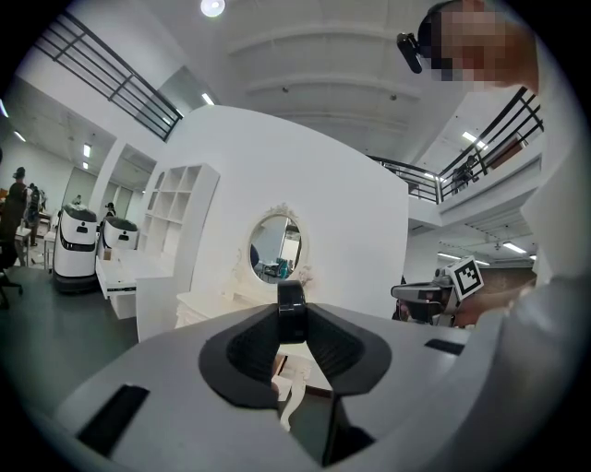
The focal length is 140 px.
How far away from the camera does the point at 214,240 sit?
126.0cm

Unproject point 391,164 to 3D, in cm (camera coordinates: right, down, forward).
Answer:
(227.6, -168.0, 267.8)

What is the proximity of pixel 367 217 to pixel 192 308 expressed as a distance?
1.393 m

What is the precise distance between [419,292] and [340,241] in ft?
2.677

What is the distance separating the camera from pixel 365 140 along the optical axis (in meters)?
3.881

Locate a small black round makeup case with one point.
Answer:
(290, 312)

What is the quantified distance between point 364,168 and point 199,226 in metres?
1.688

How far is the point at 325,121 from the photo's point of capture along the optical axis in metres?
4.289

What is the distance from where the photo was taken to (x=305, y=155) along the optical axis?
1.230m

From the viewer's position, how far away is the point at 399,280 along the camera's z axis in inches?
34.96

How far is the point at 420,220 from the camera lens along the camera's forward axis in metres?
2.155

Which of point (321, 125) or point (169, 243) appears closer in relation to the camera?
point (169, 243)

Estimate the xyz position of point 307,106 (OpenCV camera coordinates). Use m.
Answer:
(0.444, -4.713, 3.978)

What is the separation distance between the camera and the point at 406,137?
3.552 m

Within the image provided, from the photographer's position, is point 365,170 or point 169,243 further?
point 169,243

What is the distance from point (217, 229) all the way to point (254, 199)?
18.66 inches

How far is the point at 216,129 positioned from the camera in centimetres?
164.3

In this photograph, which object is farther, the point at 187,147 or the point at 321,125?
the point at 321,125
